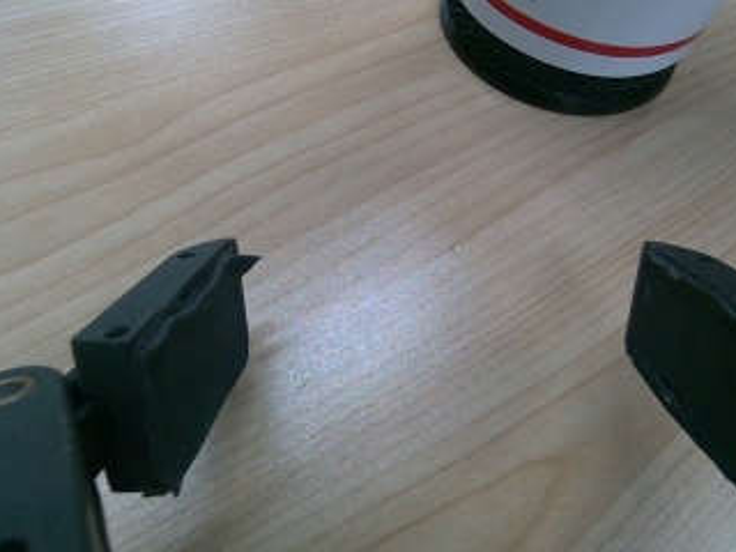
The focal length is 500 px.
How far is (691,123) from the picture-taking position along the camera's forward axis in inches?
6.02

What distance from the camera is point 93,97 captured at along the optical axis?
0.143 meters

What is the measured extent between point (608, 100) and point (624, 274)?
57mm

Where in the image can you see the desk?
(380, 231)

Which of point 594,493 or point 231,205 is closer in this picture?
point 594,493

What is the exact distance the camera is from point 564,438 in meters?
0.106

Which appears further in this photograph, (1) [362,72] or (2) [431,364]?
(1) [362,72]

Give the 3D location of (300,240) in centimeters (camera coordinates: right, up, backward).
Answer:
(-1.7, 0.9, -12.6)

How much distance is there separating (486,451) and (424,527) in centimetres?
2.0

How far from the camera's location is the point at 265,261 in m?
0.122

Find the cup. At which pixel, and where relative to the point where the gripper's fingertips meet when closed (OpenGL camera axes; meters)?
[576,54], offset (0.039, 0.068, -0.022)

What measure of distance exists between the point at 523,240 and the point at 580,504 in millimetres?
64

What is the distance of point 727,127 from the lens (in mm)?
153

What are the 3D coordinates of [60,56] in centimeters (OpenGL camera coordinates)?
(-8.8, 6.3, -14.9)

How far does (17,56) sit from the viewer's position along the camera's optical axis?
148mm

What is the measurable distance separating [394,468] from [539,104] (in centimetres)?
11.5

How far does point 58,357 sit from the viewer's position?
0.110 meters

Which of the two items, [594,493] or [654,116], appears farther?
[654,116]

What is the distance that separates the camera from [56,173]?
0.131m
